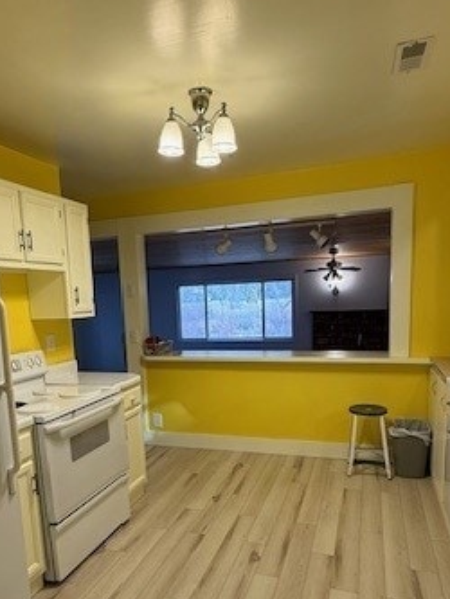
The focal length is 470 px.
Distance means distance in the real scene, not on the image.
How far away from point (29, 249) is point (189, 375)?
2.09 meters

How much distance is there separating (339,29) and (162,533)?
2.67 metres

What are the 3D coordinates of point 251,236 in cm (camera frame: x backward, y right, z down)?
(-710, 35, -82)

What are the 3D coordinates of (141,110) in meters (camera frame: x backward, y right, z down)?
(-2.64, -0.46, -0.96)

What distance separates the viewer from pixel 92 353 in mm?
7101

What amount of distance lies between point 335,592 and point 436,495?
1332 millimetres

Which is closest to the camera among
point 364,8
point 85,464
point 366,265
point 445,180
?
point 364,8

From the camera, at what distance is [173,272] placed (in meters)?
8.80

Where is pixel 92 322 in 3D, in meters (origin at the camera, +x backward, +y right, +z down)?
(-7.20, -2.09, 0.44)

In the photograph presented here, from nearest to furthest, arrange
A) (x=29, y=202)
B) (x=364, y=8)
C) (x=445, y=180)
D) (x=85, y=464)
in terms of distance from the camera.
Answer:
1. (x=364, y=8)
2. (x=85, y=464)
3. (x=29, y=202)
4. (x=445, y=180)

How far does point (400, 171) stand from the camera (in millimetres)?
3819

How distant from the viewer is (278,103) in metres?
2.72

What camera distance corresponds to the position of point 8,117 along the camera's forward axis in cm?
261

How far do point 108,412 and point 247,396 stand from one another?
1.81 m

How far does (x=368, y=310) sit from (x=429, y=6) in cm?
659

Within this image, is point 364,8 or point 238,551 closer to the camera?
point 364,8

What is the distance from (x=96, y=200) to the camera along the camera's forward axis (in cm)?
464

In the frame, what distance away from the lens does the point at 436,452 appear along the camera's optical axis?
3.18 m

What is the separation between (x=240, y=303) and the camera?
868 cm

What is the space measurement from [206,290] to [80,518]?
6.48 m

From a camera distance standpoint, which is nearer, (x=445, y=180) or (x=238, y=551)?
(x=238, y=551)

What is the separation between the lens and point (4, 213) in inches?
102

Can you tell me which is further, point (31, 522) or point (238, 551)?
point (238, 551)
